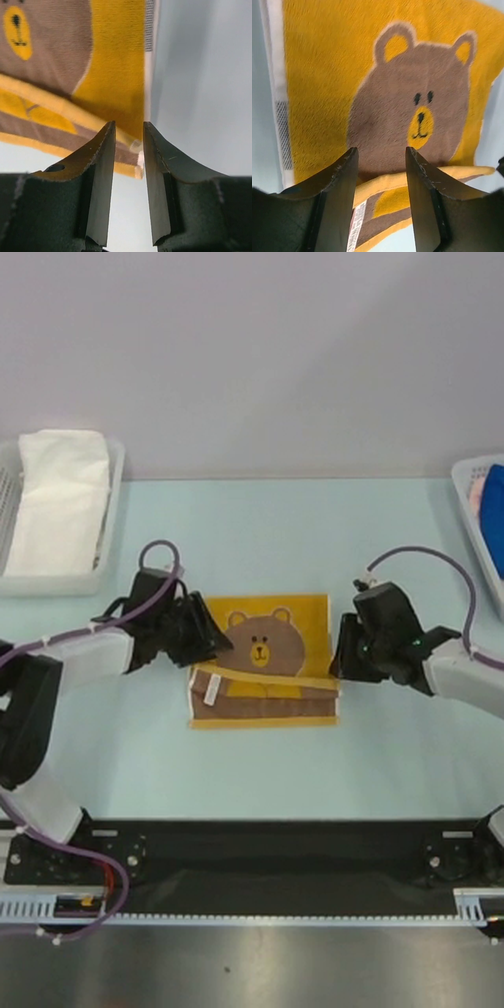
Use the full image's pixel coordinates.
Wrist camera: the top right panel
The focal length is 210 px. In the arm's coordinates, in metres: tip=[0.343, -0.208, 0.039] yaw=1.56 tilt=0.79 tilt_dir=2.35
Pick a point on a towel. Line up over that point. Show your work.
Towel: at (392, 94)
Spot straight below the gripper: (361, 138)
Error right in the image ≈ 0.030 m
Error up in the image ≈ 0.031 m
Image right, in the arm's axes = (cos(yaw), sin(yaw)) = (cos(1.56), sin(1.56)) = (0.011, 1.000)
Image up, in the arm's axes = (-sin(yaw), cos(yaw)) = (-1.000, 0.011)
Move = error right × image right + error up × image up = 0.030 × (0.011, 1.000) + 0.031 × (-1.000, 0.011) = (-0.031, 0.030) m
Target = tip + move = (0.343, -0.208) + (-0.031, 0.030) = (0.312, -0.178) m
Distance to move = √((-0.031)² + 0.030²) = 0.043 m
Lined up to begin with (within 0.02 m)? 0.043 ≥ 0.02, so no
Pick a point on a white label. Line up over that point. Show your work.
White label: at (357, 220)
Spot straight below the gripper: (361, 138)
Error right in the image ≈ -0.012 m
Error up in the image ≈ -0.071 m
Image right, in the arm's axes = (cos(yaw), sin(yaw)) = (cos(1.56), sin(1.56)) = (0.011, 1.000)
Image up, in the arm's axes = (-sin(yaw), cos(yaw)) = (-1.000, 0.011)
Move = error right × image right + error up × image up = -0.012 × (0.011, 1.000) + (-0.071) × (-1.000, 0.011) = (0.071, -0.013) m
Target = tip + move = (0.343, -0.208) + (0.071, -0.013) = (0.414, -0.221) m
Distance to move = √(0.071² + (-0.013)²) = 0.072 m
Lined up to begin with (within 0.02 m)? 0.072 ≥ 0.02, so no
